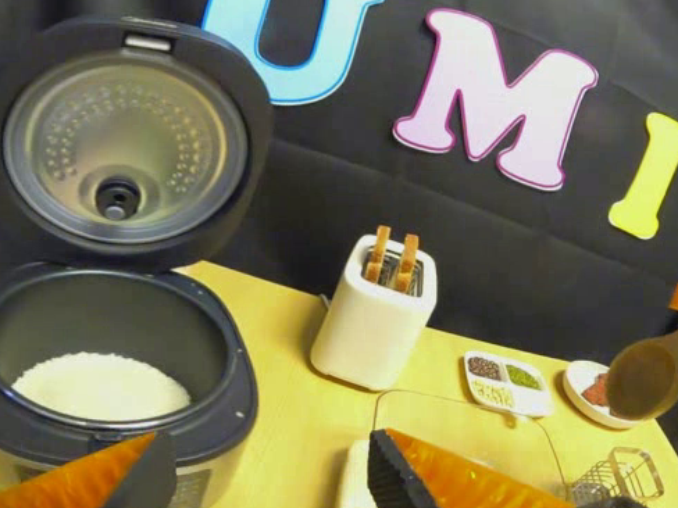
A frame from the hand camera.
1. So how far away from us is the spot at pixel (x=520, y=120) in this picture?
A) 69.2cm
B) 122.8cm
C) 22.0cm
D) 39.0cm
A
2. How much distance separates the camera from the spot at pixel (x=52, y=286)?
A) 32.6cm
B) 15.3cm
A
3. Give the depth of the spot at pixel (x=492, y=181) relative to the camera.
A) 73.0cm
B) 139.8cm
A
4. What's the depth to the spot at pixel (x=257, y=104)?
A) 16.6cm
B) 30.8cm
B
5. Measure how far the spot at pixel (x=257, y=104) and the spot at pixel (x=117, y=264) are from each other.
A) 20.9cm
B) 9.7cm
A
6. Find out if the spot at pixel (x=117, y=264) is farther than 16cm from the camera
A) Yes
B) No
A
